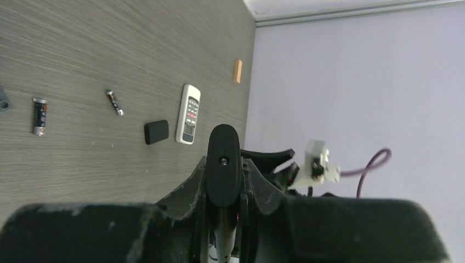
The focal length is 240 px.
(1) How long is the remote from one end to the other? Give it in meters. A rough figure will do.
Solution: 0.13
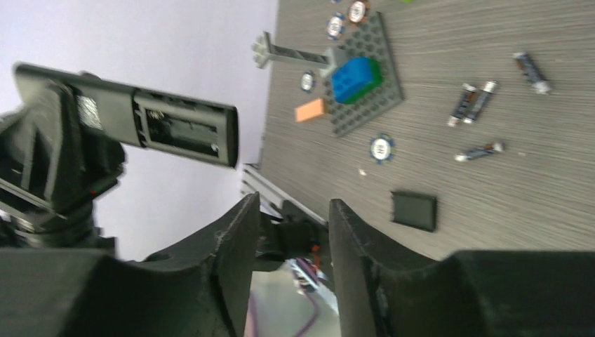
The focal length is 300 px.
(2) How long is the blue brick from one end to the other? Give it in meters. A rough figure will do.
Solution: 0.06
